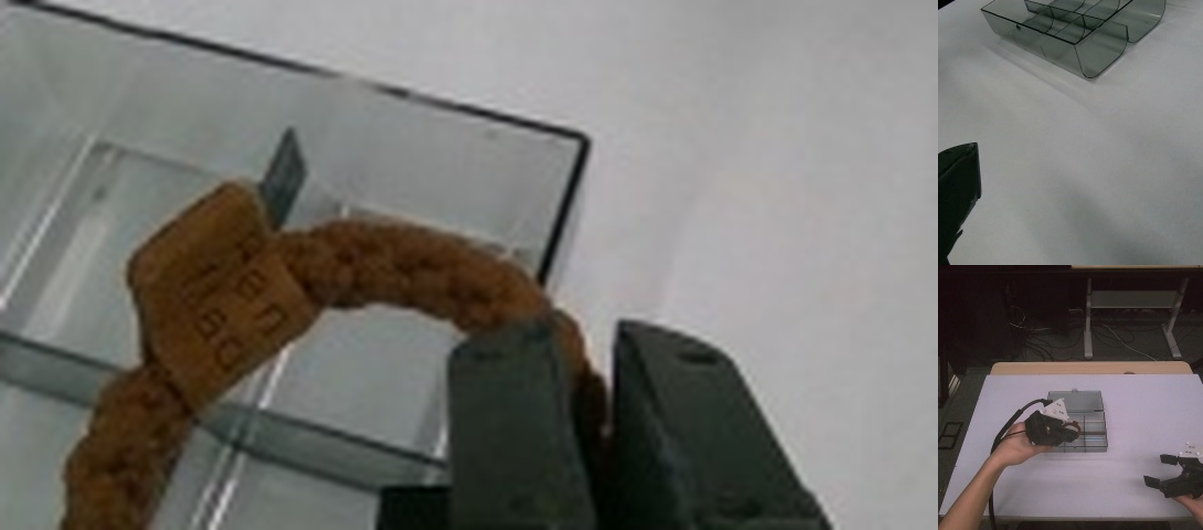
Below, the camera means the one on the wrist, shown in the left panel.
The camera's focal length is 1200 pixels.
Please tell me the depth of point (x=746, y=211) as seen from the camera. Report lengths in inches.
10.4in or so.
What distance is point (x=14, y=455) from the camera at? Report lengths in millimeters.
Looks like 237mm.
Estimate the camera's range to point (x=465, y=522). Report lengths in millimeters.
Looks like 73mm.
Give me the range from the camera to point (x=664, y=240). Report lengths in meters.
Depth: 0.260m.
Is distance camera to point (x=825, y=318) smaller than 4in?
no
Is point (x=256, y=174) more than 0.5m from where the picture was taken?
no
